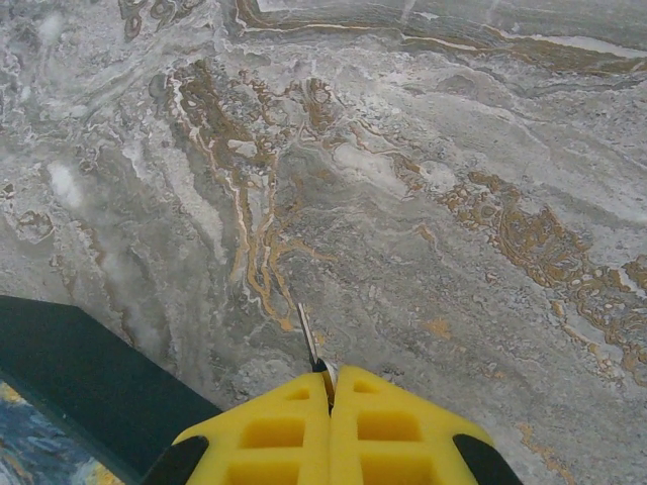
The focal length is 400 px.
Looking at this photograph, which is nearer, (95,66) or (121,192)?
(121,192)

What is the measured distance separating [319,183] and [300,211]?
1.6 cm

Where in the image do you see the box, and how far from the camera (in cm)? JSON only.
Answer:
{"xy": [91, 379], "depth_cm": 13.8}

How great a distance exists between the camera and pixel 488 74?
0.183 meters

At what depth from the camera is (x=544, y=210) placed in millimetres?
162

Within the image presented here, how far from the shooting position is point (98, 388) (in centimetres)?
13.5

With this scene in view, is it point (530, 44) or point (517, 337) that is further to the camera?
point (530, 44)

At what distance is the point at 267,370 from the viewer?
0.531ft

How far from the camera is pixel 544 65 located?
0.589ft

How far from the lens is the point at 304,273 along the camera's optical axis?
6.72 inches

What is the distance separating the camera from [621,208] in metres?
0.157

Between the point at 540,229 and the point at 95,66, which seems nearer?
the point at 540,229

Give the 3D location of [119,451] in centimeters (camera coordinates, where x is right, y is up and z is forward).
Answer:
(-5.9, -6.0, 11.1)

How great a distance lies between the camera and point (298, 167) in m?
0.185

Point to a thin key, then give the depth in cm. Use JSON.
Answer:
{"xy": [307, 335], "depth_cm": 16.1}

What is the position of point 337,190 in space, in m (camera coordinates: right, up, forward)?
(0.005, 0.023, 0.179)

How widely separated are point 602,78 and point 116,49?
251 mm

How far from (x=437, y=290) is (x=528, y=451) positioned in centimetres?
6.5

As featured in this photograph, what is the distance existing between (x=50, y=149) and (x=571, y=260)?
260mm
